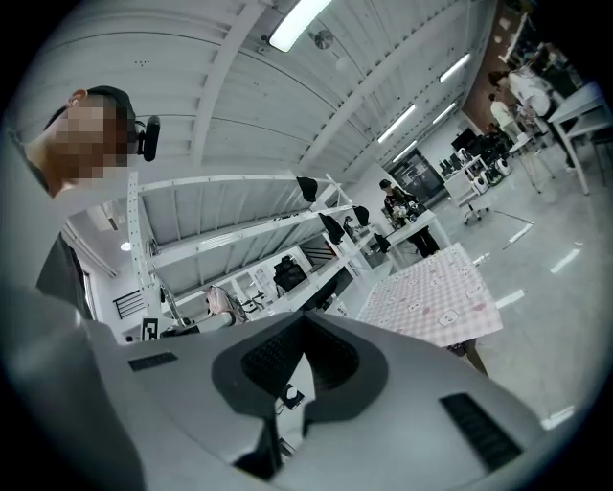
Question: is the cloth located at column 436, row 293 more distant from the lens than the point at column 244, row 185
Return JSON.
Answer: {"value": false}

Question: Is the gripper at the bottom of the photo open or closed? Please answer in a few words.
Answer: It appears partly open.

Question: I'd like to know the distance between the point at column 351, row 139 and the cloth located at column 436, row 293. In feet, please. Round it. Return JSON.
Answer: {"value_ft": 11}

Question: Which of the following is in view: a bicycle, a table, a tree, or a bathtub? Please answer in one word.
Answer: Table

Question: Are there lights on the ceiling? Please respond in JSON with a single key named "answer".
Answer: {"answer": "yes"}

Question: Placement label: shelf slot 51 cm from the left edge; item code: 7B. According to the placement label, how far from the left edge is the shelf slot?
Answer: The label places the shelf slot 51 cm from the left edge.

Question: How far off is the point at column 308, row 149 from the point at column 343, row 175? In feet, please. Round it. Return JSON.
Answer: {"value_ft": 6}

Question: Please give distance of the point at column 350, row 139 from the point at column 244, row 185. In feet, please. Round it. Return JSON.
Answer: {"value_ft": 10}

